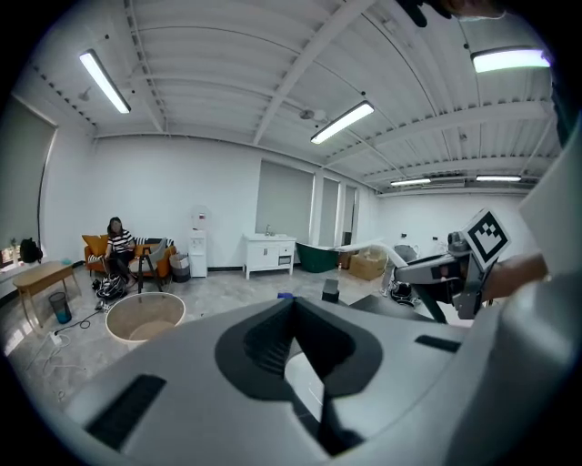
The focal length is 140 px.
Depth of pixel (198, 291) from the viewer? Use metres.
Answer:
1.65 m.
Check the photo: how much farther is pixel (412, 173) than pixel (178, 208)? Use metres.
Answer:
0.61 m.
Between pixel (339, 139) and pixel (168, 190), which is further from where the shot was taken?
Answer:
Pixel (339, 139).
